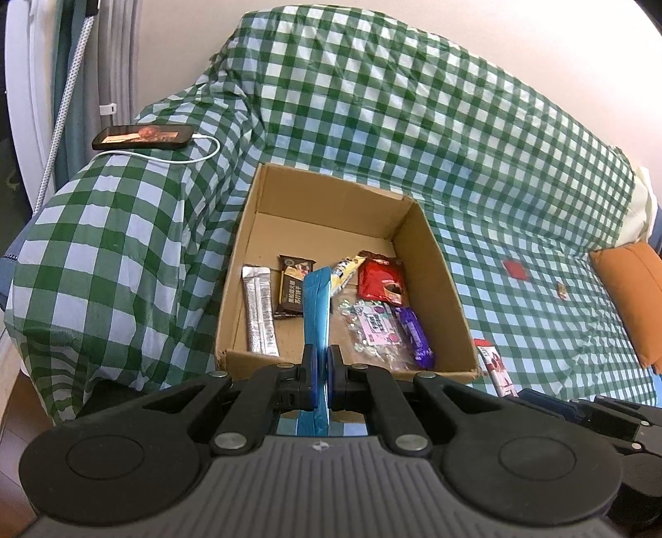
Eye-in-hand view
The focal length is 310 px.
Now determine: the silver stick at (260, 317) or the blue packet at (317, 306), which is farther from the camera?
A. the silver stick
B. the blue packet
A. the silver stick

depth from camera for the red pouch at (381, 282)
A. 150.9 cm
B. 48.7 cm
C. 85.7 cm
B. 48.7 cm

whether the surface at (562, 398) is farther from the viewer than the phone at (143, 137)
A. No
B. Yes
B. Yes

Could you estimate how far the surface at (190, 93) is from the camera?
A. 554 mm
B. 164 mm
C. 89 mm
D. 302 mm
A. 554 mm

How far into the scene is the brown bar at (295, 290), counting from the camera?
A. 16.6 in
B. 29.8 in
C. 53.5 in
A. 16.6 in

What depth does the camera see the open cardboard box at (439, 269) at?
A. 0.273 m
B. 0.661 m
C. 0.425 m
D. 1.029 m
C. 0.425 m

